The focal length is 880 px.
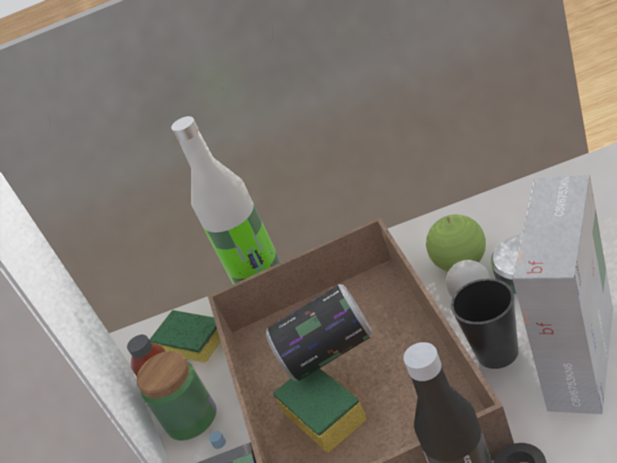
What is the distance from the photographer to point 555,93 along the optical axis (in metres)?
1.490

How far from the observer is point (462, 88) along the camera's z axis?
1.455m

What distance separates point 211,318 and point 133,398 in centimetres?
18.6

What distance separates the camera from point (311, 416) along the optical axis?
3.338 feet

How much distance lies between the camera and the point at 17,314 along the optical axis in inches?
30.48

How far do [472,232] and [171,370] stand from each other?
1.381 feet

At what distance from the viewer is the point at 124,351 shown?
4.226ft

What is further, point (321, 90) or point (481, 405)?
point (321, 90)

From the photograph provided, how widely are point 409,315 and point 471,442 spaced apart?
341mm

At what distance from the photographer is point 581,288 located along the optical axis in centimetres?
84.9

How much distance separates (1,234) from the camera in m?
0.825

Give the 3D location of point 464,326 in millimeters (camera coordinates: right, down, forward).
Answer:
(177, 108, 994)

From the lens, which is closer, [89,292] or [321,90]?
[321,90]

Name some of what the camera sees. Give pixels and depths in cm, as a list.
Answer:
- cup [494, 333]: 98.7 cm
- box [565, 294]: 83.7 cm
- bottle [443, 413]: 79.6 cm
- sponge [321, 408]: 102.2 cm

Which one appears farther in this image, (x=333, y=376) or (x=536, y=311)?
(x=333, y=376)

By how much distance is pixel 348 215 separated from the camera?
1.566m

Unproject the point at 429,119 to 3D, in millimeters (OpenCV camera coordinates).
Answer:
(204, -188, 1480)

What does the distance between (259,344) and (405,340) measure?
0.209 m
